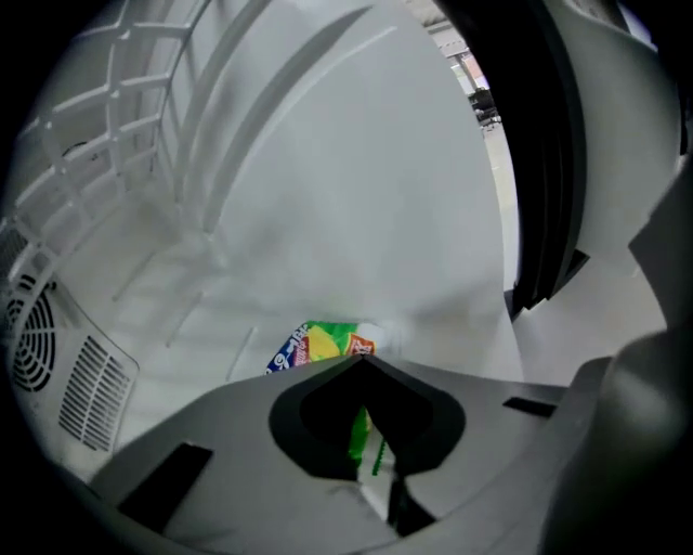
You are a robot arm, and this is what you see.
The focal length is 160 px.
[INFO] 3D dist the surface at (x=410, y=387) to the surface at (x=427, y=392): 0.8 cm
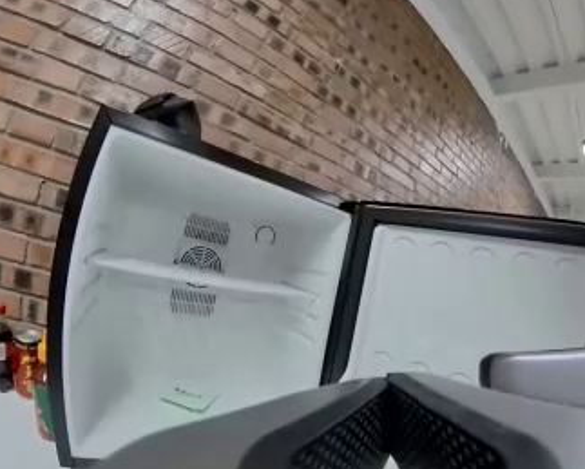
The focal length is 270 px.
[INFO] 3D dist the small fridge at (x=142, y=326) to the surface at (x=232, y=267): 20.5 cm
